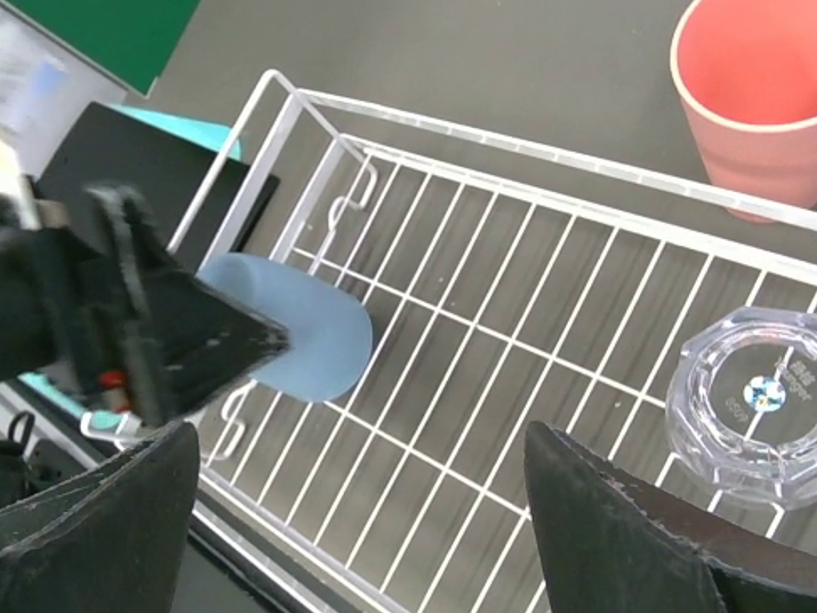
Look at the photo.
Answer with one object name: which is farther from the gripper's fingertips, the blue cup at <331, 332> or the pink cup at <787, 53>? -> the pink cup
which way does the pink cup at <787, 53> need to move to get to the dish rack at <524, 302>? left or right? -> left
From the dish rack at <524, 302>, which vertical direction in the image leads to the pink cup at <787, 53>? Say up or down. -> up
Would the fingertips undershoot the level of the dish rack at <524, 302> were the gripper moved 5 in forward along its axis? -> yes
